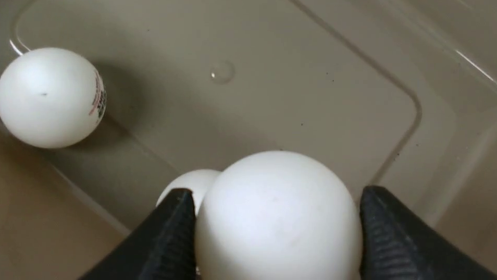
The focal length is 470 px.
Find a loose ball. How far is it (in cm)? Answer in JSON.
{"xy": [50, 98], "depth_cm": 17.8}
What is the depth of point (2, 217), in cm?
16.1
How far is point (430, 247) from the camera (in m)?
0.086
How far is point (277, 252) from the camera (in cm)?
9.6
